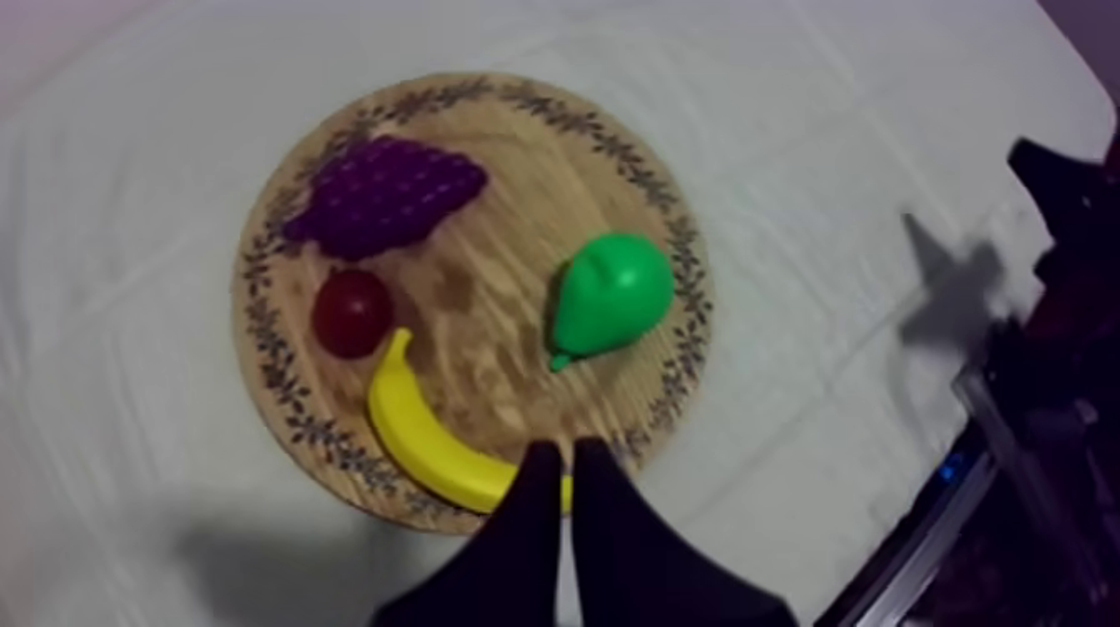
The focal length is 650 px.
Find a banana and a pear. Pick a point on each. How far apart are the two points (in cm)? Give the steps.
Banana: at (420, 437), depth: about 35.9 cm
Pear: at (610, 295), depth: about 38.5 cm
Gap in the image plane: about 13.7 cm
Depth gap = 38.5 - 35.9 = 2.6 cm
Distance = sqrt(gap in the image plane^2 + depth gap^2) = sqrt(13.7^2 + 2.6^2) = 13.9 cm
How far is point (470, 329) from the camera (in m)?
0.423
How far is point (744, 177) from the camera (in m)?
0.499
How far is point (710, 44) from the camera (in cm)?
53.3
